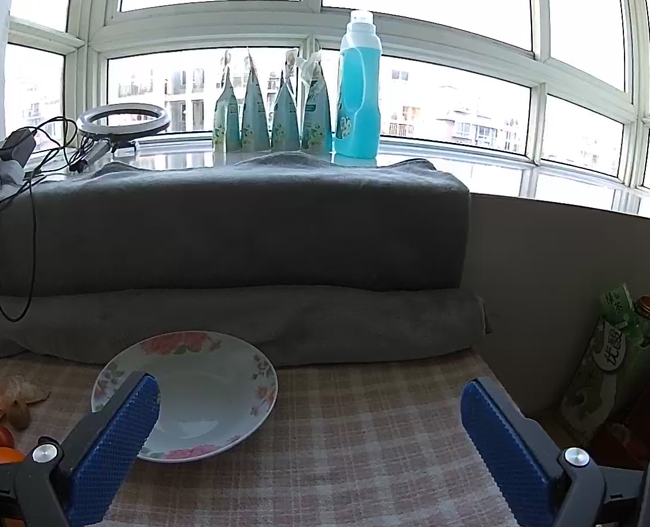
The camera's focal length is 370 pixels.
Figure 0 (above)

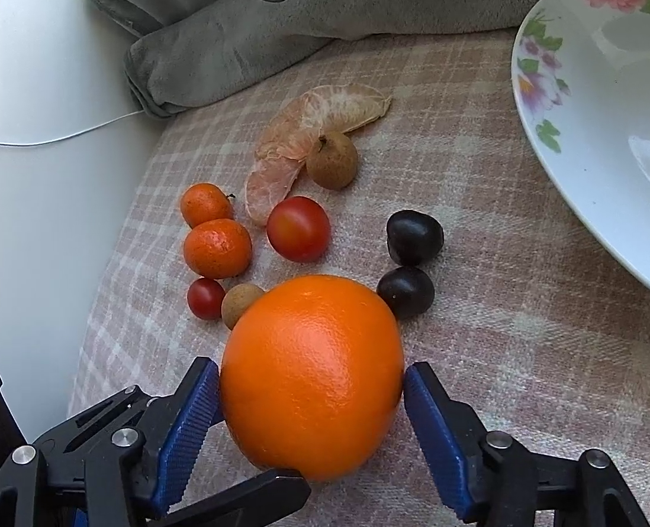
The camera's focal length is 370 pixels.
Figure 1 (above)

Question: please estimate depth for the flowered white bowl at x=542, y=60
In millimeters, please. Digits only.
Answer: 114

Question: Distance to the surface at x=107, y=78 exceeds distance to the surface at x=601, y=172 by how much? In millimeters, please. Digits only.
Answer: 239

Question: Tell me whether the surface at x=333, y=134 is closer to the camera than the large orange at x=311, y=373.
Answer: no

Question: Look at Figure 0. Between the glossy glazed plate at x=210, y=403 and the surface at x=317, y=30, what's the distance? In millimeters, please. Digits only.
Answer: 1046

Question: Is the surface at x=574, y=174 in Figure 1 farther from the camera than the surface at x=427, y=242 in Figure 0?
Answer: no

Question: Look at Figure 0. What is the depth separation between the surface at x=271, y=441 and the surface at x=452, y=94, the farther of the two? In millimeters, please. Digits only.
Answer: 845

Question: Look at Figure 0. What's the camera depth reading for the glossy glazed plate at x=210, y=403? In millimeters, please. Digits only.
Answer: 320

